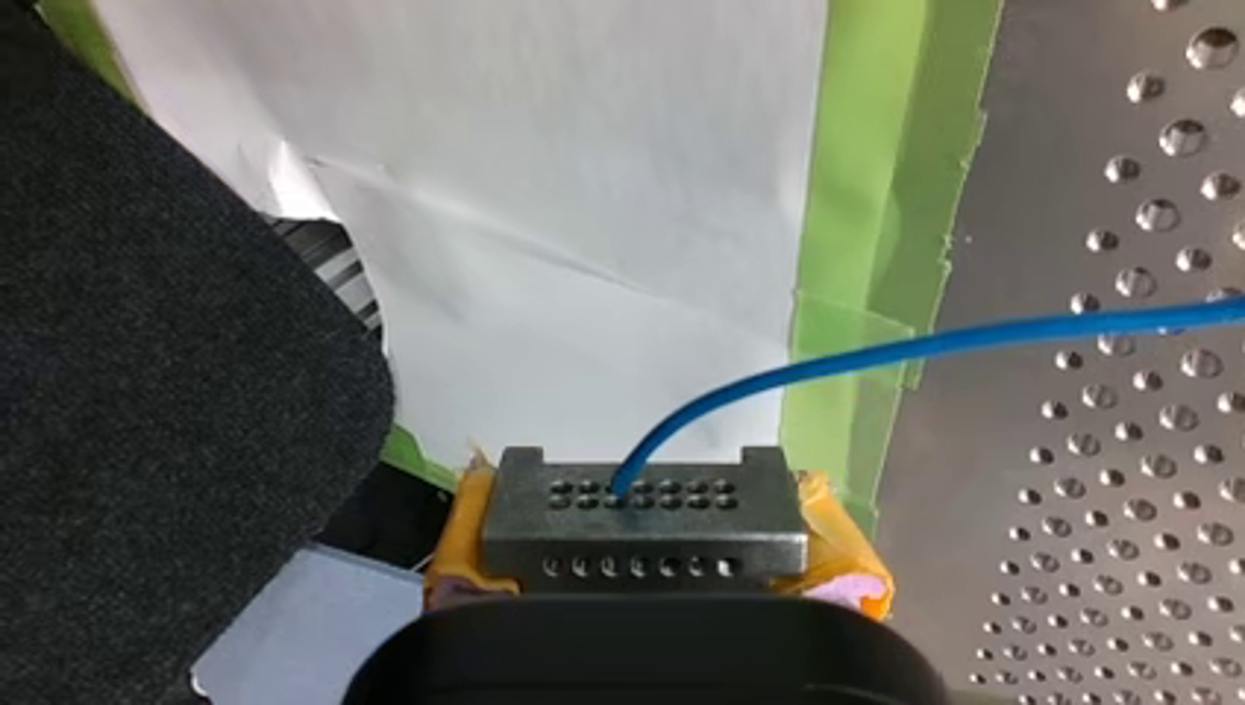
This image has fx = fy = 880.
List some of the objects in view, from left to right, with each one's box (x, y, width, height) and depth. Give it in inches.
1. dark gray fabric: [0, 3, 391, 702], 17.1 in
2. white paper sheet: [100, 0, 728, 464], 13.2 in
3. green tape: [382, 423, 76, 68], 21.7 in
4. green tape: [781, 0, 220, 535], 9.0 in

